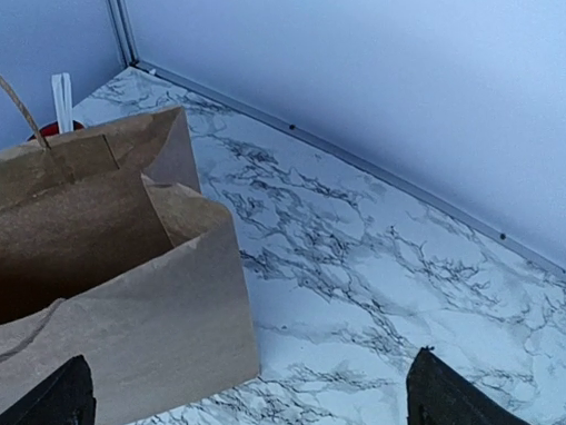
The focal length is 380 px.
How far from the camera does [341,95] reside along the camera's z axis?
22.65 inches

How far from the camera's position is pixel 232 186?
0.582 metres

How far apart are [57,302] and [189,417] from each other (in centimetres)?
30.5

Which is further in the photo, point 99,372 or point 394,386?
point 394,386

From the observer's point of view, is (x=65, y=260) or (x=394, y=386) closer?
(x=65, y=260)

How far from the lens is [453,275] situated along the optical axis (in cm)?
50.6

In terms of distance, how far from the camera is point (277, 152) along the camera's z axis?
62.5 centimetres

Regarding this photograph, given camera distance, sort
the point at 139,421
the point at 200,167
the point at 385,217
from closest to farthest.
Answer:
the point at 139,421, the point at 385,217, the point at 200,167

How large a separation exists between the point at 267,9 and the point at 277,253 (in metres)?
0.365

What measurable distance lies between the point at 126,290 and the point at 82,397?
0.083 metres

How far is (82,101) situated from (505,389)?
35.09 inches

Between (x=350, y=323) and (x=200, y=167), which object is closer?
(x=350, y=323)

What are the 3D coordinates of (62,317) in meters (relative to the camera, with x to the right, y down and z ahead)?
(-0.103, 0.052, 0.158)

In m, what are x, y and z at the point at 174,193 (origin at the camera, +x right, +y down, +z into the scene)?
(-0.057, -0.010, 0.196)

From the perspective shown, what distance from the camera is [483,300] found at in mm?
484

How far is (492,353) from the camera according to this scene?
0.440 metres

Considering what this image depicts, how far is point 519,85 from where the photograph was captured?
39.4cm

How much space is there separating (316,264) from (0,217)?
15.08 inches

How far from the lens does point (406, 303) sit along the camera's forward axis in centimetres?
48.1

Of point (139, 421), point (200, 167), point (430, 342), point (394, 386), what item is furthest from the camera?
point (200, 167)

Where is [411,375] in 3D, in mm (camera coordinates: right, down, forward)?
(37, 46, 99)

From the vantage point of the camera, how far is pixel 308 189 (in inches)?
22.99

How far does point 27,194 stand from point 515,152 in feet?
1.833
